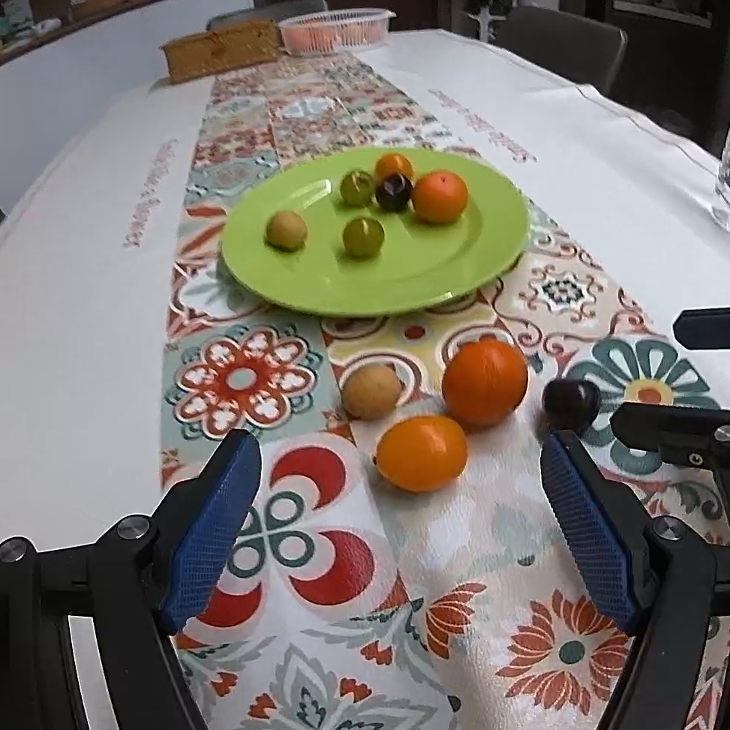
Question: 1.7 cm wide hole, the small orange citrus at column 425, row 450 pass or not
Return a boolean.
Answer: false

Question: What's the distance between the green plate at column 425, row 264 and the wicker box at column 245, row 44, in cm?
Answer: 83.5 cm

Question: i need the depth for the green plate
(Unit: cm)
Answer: 29.6 cm

